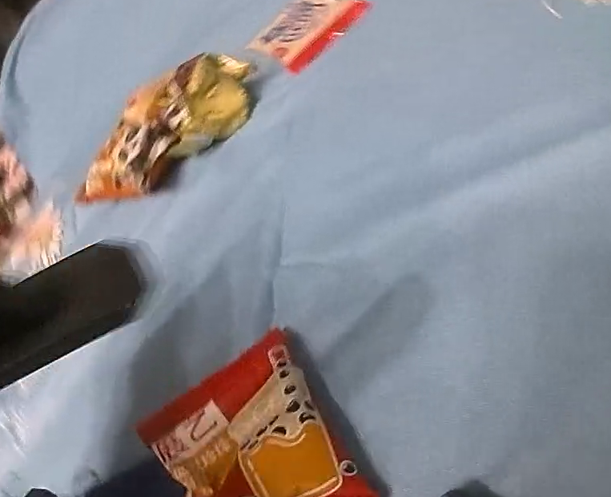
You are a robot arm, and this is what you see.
1. Is the camera closer to point <37, 128> than to point <601, 54>?
No.
2. Now find how far point <601, 54> is from point <416, 203>. No need to be exact.
9 cm.
3. What depth would a depth sensor at the camera report for point <496, 482>? No need to be exact.
10 cm.
4. please estimate depth for point <275, 202>
No need to be exact.
22 cm.
5. Judging by depth only, is point <416, 203> nearer to the viewer than point <443, 296>?
No.
6. Determine whether point <363, 193> is positioned at a distance of less than 8 cm from the camera.
No.
7. If I drew a straight line from point <443, 296> to point <363, 193>, how long would it be? No need to be exact.
6 cm.
